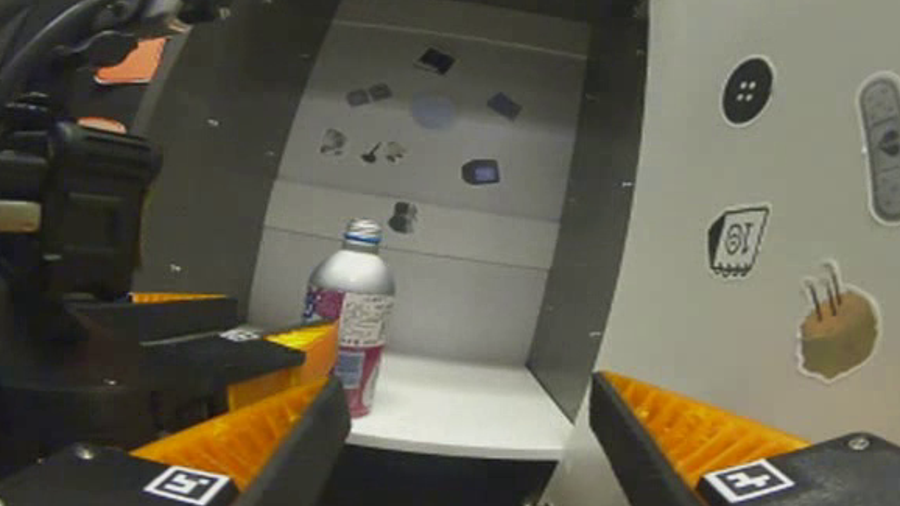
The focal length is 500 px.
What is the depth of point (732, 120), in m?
0.226
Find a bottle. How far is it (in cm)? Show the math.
Position in the image: (348, 298)
Edge pixels: (303, 306), (386, 323)
Size in pixels = √((386 - 303)² + (323 - 306)²) = 85 px
Physical size ≈ 6.0 cm
Depth = focal length × physical size / size in pixels = 500 × 6.0 / 85 = 35.3 cm
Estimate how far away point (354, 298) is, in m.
0.331
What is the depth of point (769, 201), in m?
0.183
